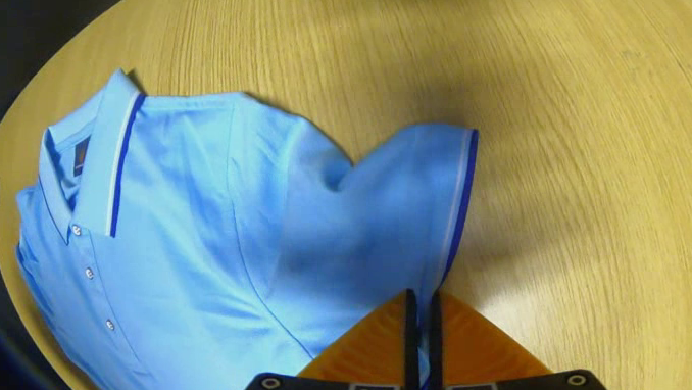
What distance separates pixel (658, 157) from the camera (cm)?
11.5 centimetres

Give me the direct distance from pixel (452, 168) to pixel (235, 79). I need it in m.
0.138 metres

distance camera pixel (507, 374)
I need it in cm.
7.6 centimetres

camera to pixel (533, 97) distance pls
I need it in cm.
13.7 centimetres

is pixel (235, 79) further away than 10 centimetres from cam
yes

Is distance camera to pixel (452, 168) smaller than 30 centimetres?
yes

